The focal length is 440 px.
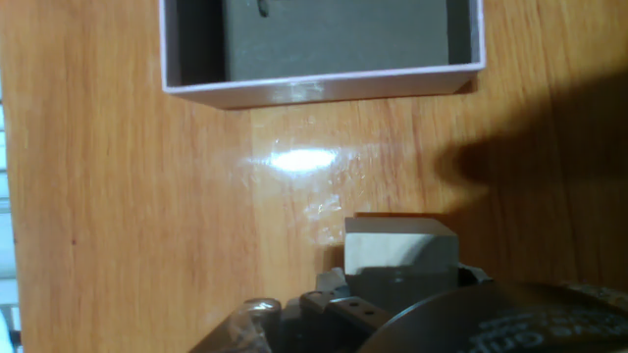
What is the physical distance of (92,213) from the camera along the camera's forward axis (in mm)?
288

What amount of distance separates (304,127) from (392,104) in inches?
2.15

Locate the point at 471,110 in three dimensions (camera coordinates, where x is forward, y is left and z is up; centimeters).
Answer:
(26.2, -8.9, 4.1)

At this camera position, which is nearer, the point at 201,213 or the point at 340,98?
the point at 340,98

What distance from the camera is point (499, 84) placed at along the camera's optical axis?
26.0cm

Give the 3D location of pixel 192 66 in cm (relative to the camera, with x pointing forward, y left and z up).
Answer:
(22.9, 6.6, 5.8)

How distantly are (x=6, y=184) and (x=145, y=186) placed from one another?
0.097 meters

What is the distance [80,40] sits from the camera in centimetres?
28.5

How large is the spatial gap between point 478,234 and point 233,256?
15.0 cm

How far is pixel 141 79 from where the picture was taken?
0.925 feet

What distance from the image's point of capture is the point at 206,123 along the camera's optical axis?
27.9cm

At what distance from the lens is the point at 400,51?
263mm

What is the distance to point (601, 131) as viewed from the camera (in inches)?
10.05

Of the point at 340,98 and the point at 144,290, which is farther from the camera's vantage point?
the point at 144,290

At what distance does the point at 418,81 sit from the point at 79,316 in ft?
0.842

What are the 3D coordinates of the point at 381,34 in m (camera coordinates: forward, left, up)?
(0.264, -0.036, 0.086)

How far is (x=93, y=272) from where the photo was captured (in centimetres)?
28.9

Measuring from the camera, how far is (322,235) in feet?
0.894

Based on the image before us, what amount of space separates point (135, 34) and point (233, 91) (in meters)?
0.109

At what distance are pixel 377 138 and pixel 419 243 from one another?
0.348 ft

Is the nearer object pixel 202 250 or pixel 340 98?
pixel 340 98
